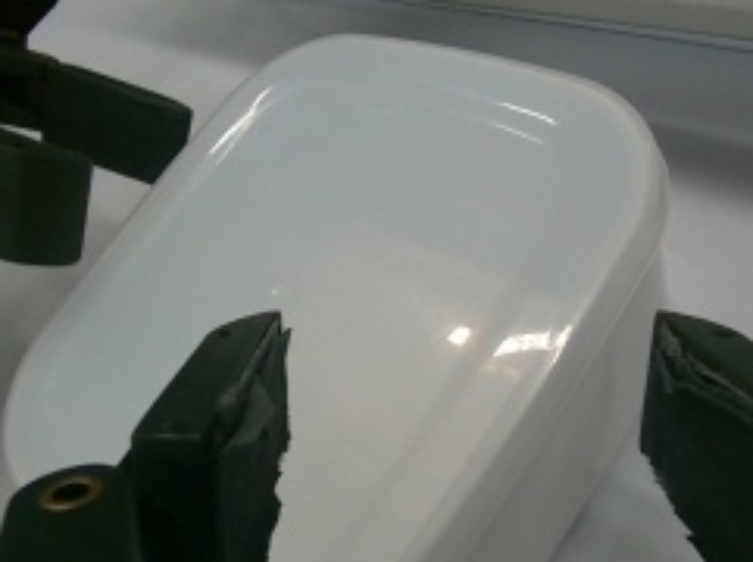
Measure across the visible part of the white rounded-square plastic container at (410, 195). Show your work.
Real span ≈ 12.1 cm
Edge pixels: (144, 205), (566, 528)
Span in the image = sqrt((566 - 144)^2 + (528 - 205)^2) = 531 px
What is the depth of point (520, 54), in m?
0.224
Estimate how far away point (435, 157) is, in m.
0.130
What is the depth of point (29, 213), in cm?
13.4
